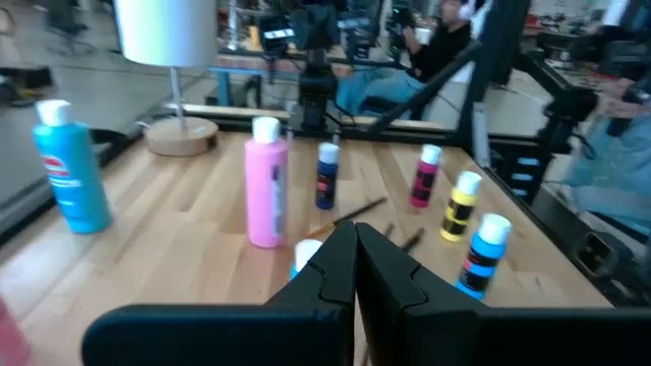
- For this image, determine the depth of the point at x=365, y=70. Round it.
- Roughly 75 inches from the viewpoint.
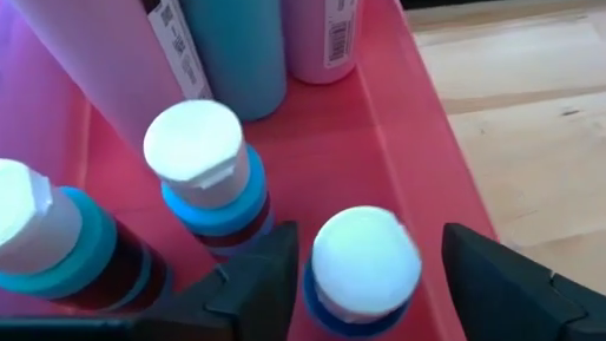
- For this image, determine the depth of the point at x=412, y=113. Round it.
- Roughly 7 inches from the viewpoint.
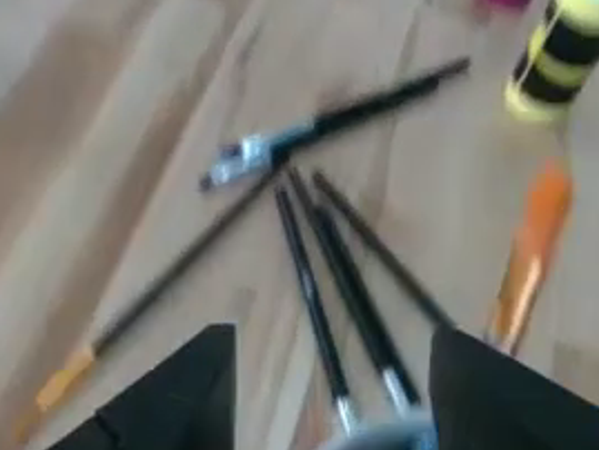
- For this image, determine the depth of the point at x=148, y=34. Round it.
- Roughly 15 inches from the viewpoint.
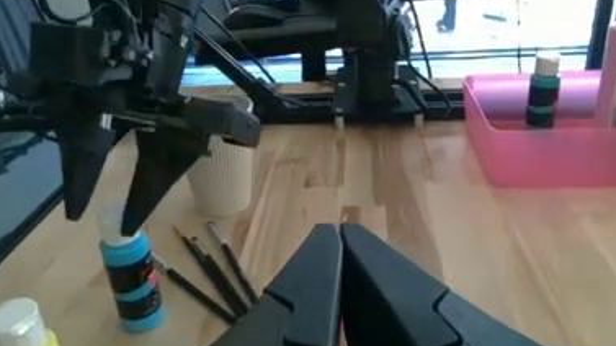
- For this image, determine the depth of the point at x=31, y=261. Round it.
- Roughly 19 inches from the viewpoint.
